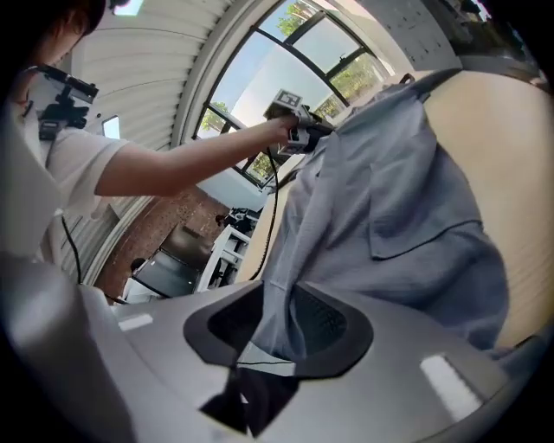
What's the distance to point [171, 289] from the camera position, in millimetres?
688
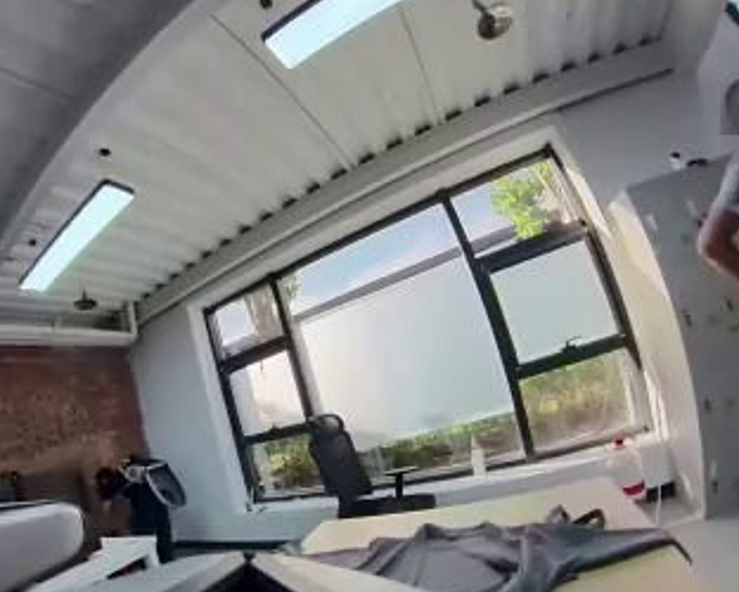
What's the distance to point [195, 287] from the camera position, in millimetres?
3125
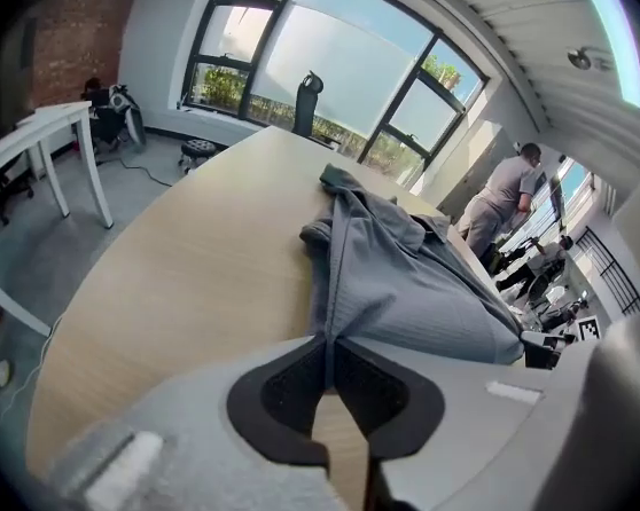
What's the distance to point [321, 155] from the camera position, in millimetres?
522
